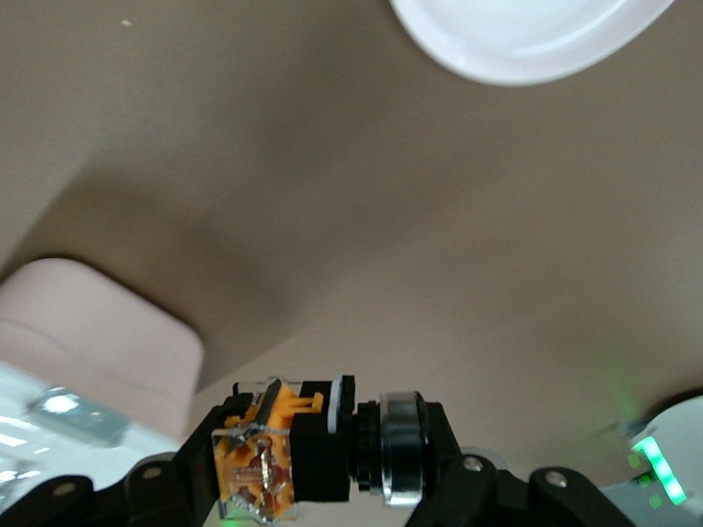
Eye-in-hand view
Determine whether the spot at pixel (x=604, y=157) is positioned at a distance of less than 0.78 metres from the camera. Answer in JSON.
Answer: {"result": true}
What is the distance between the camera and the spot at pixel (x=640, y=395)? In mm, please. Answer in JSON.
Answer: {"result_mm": 533}
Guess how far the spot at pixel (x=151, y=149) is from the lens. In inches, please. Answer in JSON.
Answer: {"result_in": 13.0}
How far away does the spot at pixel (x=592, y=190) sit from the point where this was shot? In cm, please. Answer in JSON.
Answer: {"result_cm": 34.3}
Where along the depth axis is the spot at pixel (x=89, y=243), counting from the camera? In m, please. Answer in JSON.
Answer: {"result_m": 0.396}
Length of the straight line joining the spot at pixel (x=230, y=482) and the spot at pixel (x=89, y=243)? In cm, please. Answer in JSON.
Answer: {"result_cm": 35.1}
